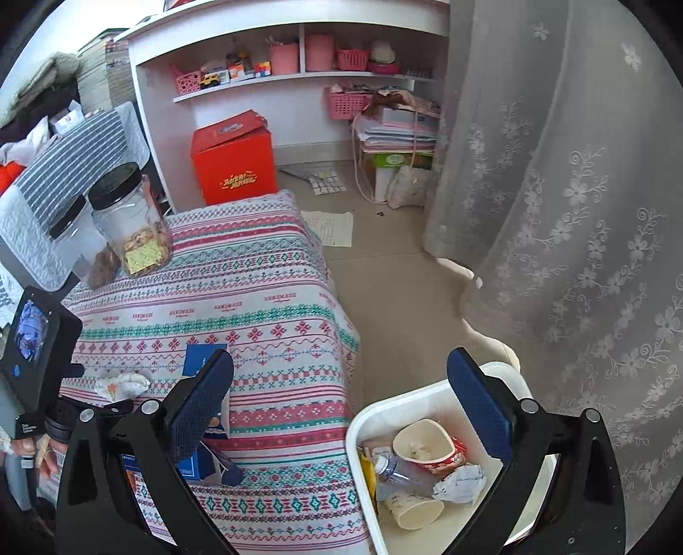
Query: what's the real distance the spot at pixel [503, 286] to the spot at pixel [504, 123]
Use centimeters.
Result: Roughly 33.7 centimeters.
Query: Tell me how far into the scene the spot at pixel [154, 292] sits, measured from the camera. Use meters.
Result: Roughly 0.326 meters.
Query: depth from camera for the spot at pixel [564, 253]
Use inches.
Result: Roughly 12.6 inches.
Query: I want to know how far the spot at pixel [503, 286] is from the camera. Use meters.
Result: Roughly 0.447 meters.
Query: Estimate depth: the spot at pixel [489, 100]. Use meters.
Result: Roughly 0.381 meters.
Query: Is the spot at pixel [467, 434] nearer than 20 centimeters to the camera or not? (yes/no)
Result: No.
